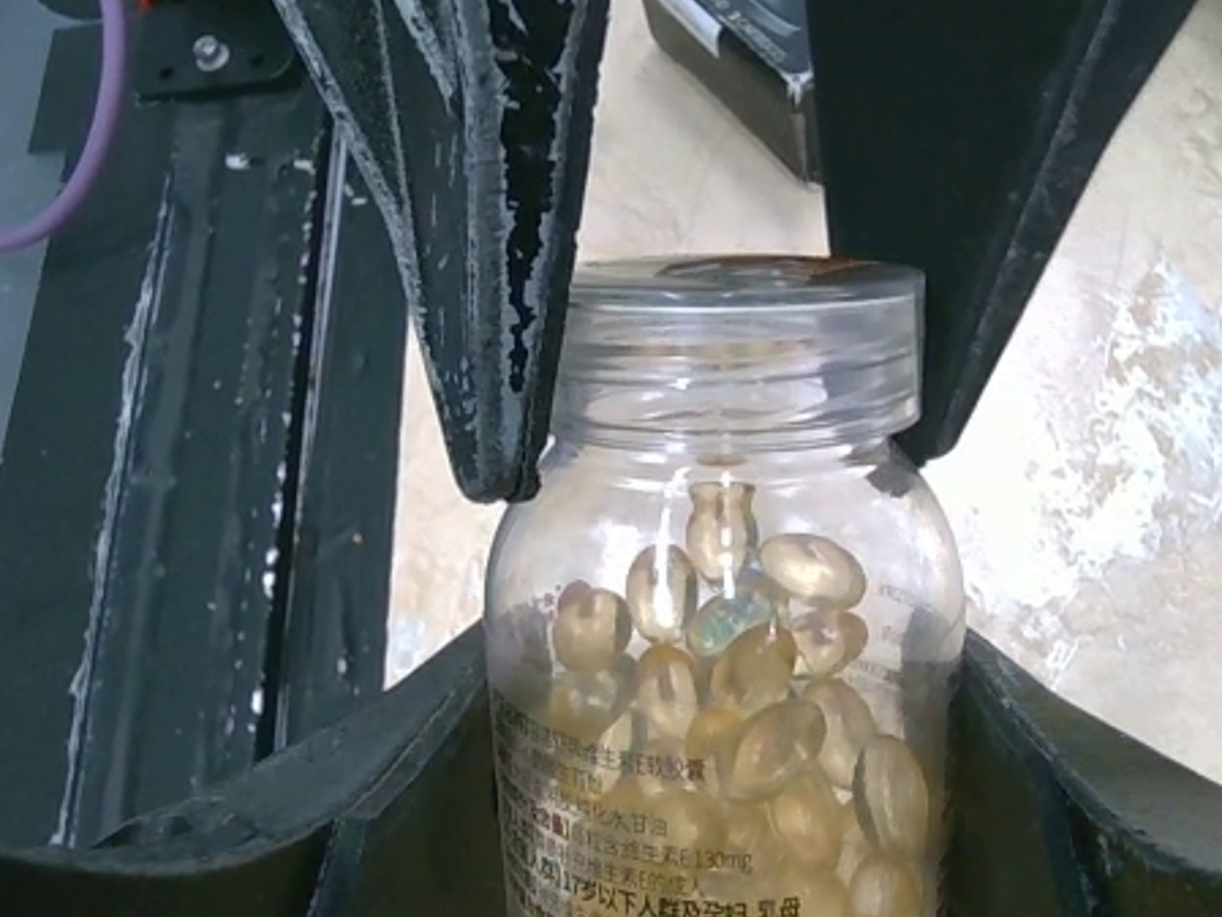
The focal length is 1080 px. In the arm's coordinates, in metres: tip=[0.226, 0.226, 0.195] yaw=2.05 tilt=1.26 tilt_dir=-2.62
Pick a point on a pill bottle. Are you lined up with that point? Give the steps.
Pill bottle: at (728, 597)
Spot straight below the gripper: (730, 632)
Offset right in the image ≈ 0.007 m
Offset up in the image ≈ -0.011 m, after correcting for the viewing angle (in raw pixels, the point is above the landing spot)
Image right, in the arm's axes = (cos(yaw), sin(yaw)) = (cos(2.05), sin(2.05)) = (-0.461, 0.887)
Image up, in the arm's axes = (-sin(yaw), cos(yaw)) = (-0.887, -0.461)
Move = offset right * image right + offset up * image up = 0.007 * (-0.461, 0.887) + (-0.011) * (-0.887, -0.461) = (0.007, 0.011) m
New position = tip + move = (0.226, 0.226) + (0.007, 0.011) = (0.233, 0.237) m
Distance to move = sqrt(0.007^2 + 0.011^2) = 0.013 m
Lined up (within 0.02 m)? 0.013 < 0.02, so yes
